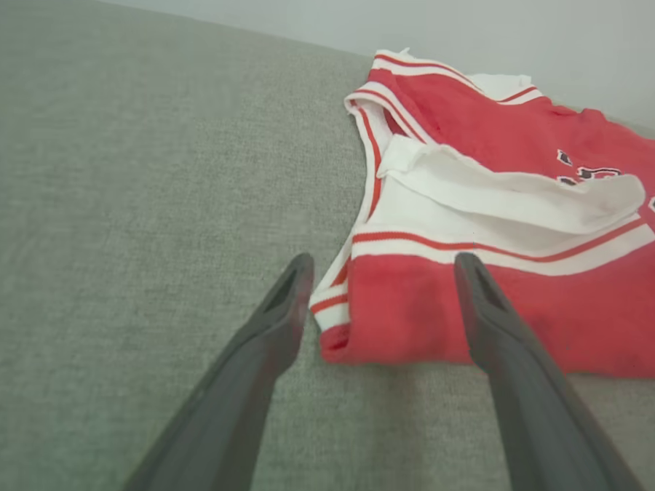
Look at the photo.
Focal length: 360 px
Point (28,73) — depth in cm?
20.5 cm
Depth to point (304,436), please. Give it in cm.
10.9 cm
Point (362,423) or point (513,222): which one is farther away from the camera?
point (513,222)
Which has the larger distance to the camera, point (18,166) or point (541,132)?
point (541,132)
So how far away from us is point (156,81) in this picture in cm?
21.4 cm
